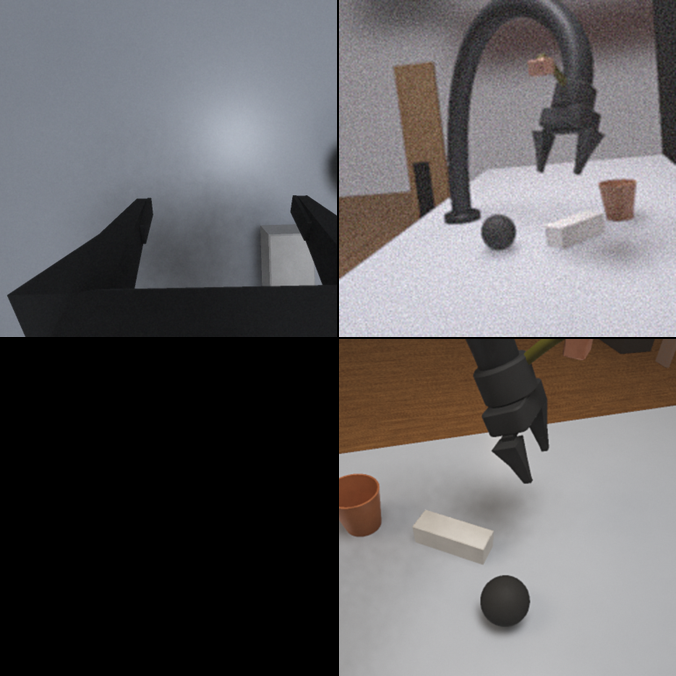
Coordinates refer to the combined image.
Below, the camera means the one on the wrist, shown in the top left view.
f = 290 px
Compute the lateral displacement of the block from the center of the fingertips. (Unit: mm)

right 65

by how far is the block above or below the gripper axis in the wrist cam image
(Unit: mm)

down 103

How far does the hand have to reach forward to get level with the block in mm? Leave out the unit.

70

